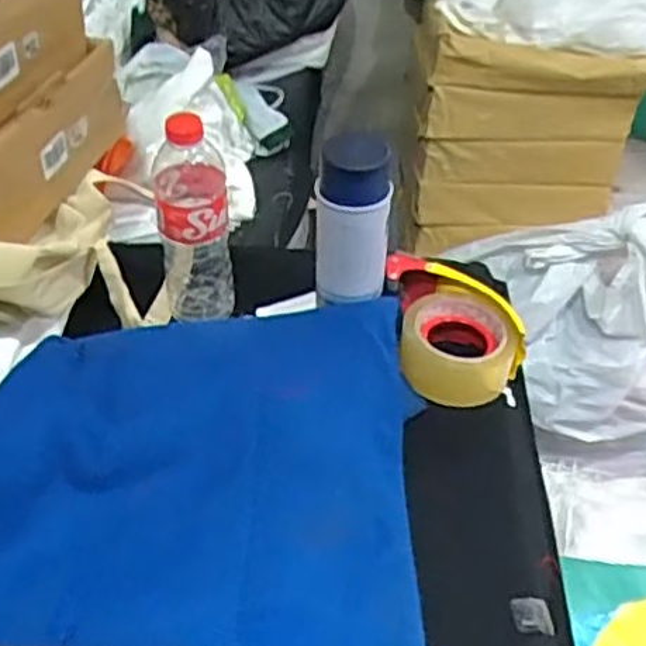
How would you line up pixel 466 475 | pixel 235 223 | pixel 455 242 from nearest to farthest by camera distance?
pixel 466 475 → pixel 235 223 → pixel 455 242

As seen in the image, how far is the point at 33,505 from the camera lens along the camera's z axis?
616 millimetres

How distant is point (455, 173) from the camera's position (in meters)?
1.388

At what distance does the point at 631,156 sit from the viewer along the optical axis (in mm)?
2579

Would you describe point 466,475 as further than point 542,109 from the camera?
No

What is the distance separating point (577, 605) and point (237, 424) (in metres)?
0.456

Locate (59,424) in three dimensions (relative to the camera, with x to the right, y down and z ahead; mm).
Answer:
(-204, 78, 652)

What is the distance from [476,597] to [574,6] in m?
0.967

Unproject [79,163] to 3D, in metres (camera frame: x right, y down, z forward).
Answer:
(-0.230, -0.150, 0.788)

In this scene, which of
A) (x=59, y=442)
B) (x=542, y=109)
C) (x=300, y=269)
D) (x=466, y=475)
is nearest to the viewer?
(x=59, y=442)

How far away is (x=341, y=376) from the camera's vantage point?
730 mm

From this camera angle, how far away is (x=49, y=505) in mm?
618

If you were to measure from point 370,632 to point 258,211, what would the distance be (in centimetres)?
57.6

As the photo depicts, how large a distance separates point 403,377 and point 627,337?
2.153 ft

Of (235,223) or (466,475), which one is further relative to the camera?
(235,223)

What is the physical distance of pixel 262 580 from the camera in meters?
0.607

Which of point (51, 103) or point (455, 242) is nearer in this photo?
point (51, 103)

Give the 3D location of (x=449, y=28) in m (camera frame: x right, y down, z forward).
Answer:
(0.194, -0.451, 1.288)

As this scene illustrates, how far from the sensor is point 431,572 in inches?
24.47

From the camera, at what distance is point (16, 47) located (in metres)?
0.697

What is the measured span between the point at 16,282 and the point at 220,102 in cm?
52.7

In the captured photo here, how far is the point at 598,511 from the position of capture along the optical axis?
114.7 centimetres

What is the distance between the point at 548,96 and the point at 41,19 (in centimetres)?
80.2
